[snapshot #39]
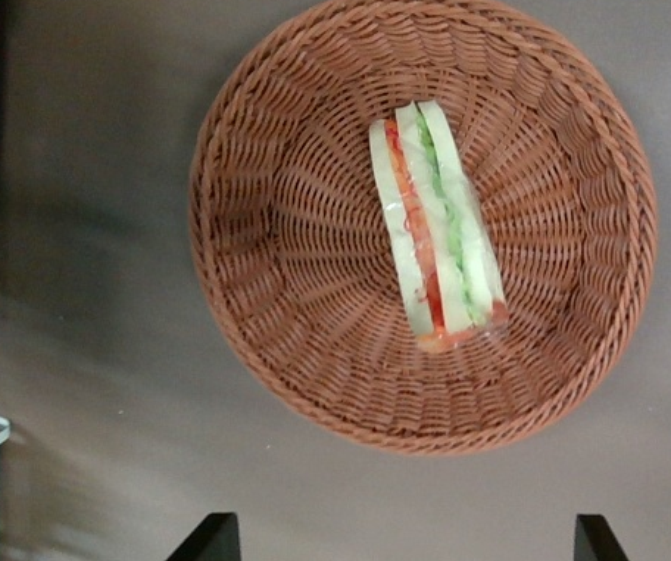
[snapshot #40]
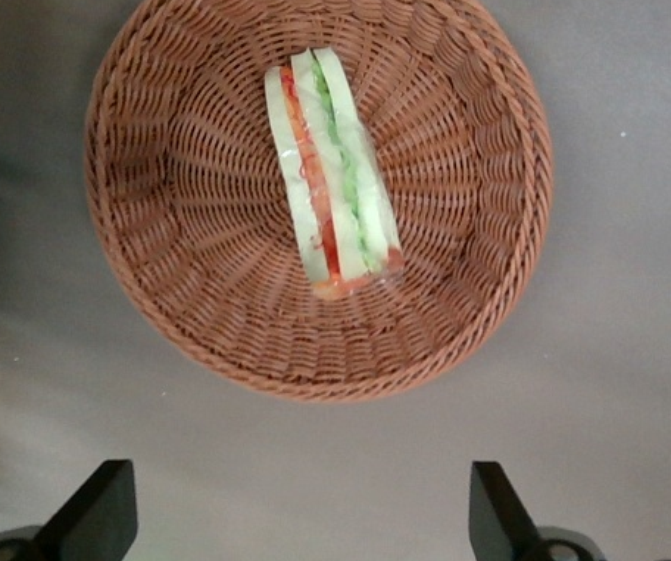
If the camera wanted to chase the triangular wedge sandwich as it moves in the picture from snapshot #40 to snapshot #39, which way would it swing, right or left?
Right
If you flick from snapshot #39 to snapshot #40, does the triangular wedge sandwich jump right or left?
Left
